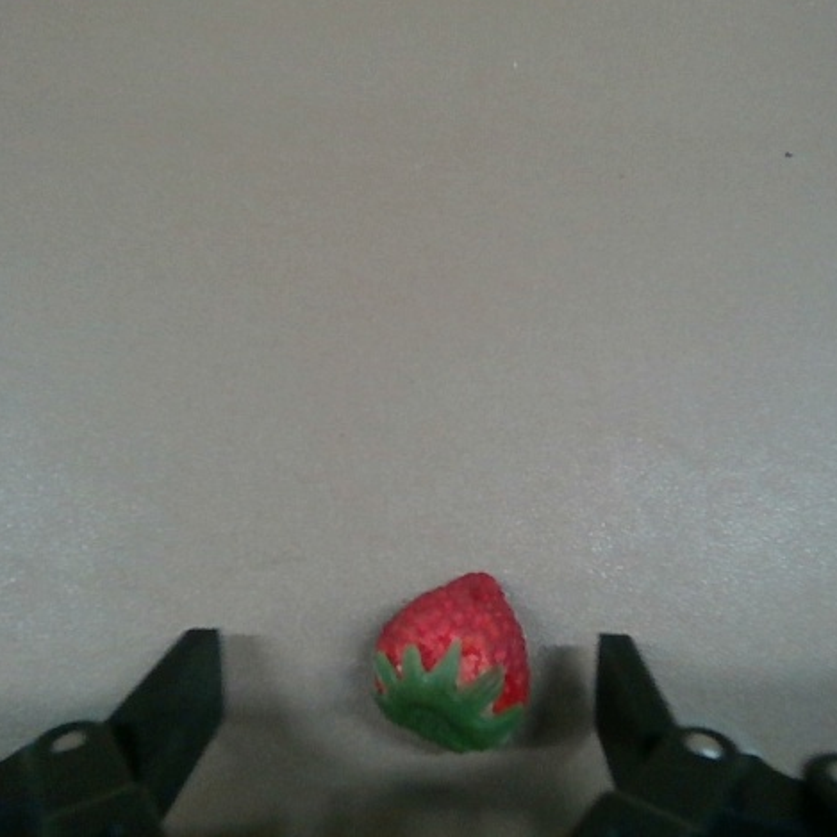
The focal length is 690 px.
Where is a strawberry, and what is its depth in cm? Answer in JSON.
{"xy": [452, 664], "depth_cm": 12.9}
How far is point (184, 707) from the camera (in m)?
0.131
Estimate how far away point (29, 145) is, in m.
0.181
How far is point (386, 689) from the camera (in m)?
0.133
